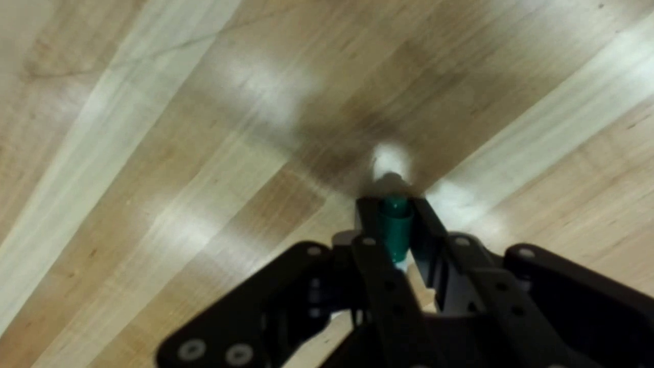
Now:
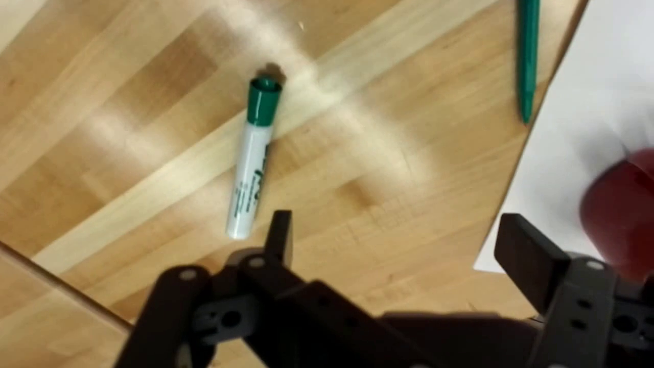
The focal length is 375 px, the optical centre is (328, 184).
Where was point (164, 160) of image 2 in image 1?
hidden
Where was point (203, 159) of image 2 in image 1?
hidden
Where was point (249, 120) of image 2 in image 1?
hidden
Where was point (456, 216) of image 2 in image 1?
out of view
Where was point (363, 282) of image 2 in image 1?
out of view
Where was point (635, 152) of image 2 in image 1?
out of view
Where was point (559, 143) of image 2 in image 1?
out of view
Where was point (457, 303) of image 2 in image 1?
out of view
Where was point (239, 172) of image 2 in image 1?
hidden
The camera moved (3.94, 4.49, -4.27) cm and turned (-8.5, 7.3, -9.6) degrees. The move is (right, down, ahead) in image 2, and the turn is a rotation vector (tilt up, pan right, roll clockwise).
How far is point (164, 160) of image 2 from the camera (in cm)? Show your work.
In image 1: hidden, so can't triangulate
Depth by eye ≈ 24.3 cm
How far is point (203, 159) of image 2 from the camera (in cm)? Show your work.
In image 1: hidden, so can't triangulate
Depth by eye ≈ 24.1 cm
